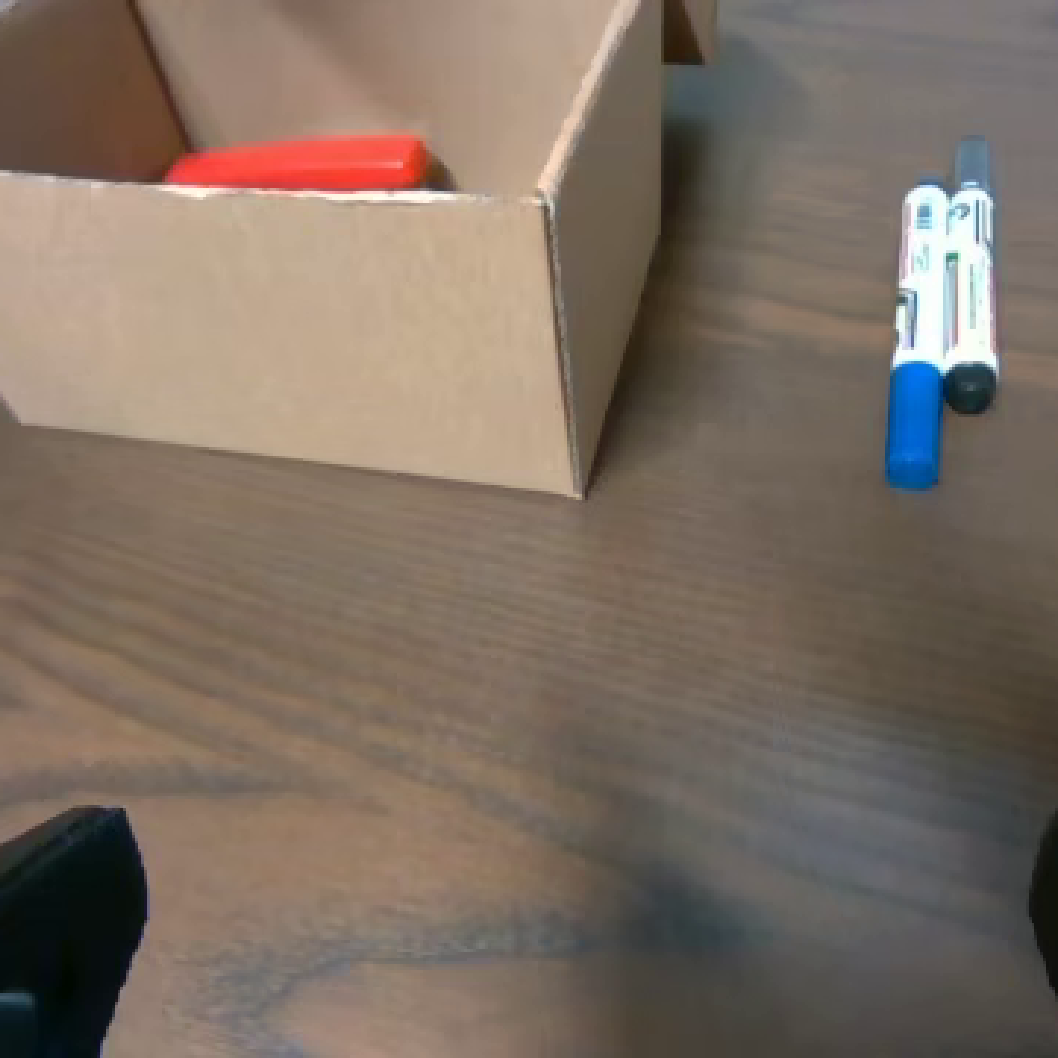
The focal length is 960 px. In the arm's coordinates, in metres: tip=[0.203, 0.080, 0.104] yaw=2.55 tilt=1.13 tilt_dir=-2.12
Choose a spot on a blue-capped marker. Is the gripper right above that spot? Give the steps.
Blue-capped marker: at (915, 421)
Going straight down, the gripper lands: below the picture
Error right in the picture: about 0.087 m
Error up in the picture: about 0.162 m
Picture right, in the arm's axes = (cos(yaw), sin(yaw)) = (cos(2.55), sin(2.55)) = (-0.830, 0.558)
Picture up, in the arm's axes = (-sin(yaw), cos(yaw)) = (-0.558, -0.830)
Move = error right * picture right + error up * picture up = 0.087 * (-0.830, 0.558) + 0.162 * (-0.558, -0.830) = (-0.163, -0.086) m
New position = tip + move = (0.203, 0.080) + (-0.163, -0.086) = (0.040, -0.006) m
Distance to move = sqrt((-0.163)^2 + (-0.086)^2) = 0.184 m
Lined up (within 0.02 m)? 0.184 >= 0.02, so no
